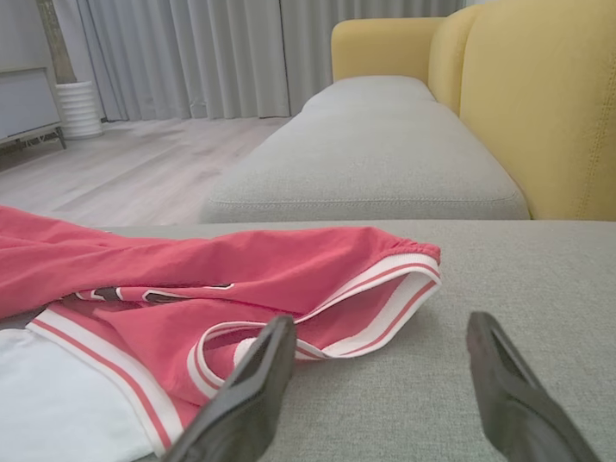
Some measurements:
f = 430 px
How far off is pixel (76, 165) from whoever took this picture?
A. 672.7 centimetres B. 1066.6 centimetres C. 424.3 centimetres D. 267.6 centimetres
D. 267.6 centimetres
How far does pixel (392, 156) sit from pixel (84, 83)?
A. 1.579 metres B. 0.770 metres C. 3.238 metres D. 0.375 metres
C. 3.238 metres
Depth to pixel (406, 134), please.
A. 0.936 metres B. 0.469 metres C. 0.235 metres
A. 0.936 metres
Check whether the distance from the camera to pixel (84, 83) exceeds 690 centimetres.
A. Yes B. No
B. No
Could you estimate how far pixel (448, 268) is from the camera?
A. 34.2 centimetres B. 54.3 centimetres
A. 34.2 centimetres
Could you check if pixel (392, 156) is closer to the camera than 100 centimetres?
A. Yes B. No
A. Yes
